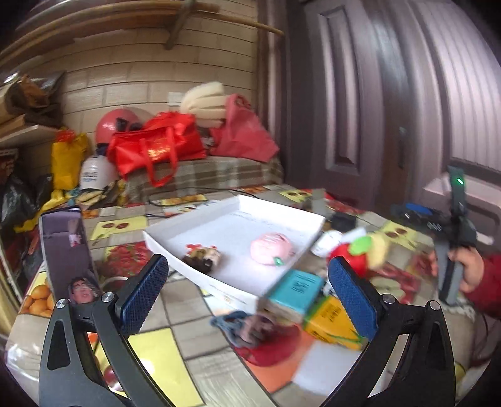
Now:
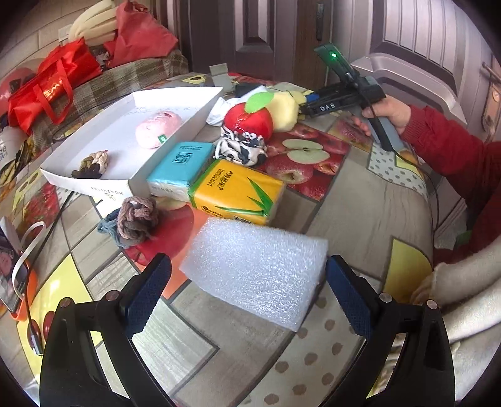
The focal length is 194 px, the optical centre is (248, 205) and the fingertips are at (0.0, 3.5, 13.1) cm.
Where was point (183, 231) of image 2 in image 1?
[290, 345]
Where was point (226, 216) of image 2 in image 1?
[330, 341]
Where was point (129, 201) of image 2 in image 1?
[262, 315]
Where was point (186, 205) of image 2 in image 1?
[295, 325]
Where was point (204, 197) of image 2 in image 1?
[316, 324]
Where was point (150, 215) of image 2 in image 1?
[272, 329]
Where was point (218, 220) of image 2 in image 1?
[323, 344]
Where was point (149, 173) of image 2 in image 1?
[271, 293]
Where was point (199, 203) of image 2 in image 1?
[311, 327]
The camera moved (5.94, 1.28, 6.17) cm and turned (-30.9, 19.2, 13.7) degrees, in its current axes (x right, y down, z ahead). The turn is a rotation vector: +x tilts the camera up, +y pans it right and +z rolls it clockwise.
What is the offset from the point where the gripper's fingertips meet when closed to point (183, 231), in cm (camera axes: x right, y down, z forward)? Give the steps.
In image 1: (290, 345)
Lens distortion: too large to triangulate
Depth by eye ≈ 16.4 cm
Right of the camera ≈ -5.8 cm
Down from the camera ≈ 2.4 cm
Offset = (right, down, depth) - fingertips = (-5.8, 2.4, 16.4) - (0.0, 3.5, 13.1) = (-5.8, -1.1, 3.3) cm
Is that point where the fingertips would close? no
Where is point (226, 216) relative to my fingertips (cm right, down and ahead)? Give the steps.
In image 1: (330, 341)
Lens distortion: too large to triangulate
Depth by eye ≈ 15.7 cm
Right of the camera = (x - centre x) × depth / focal length = (226 - 248) × 15.7 / 194 = -1.8 cm
Down from the camera = (y - centre y) × depth / focal length = (216 - 205) × 15.7 / 194 = 0.9 cm
Offset = (right, down, depth) - fingertips = (-1.8, 0.9, 15.7) - (0.0, 3.5, 13.1) = (-1.8, -2.6, 2.6) cm
Is that point where the fingertips would close? no
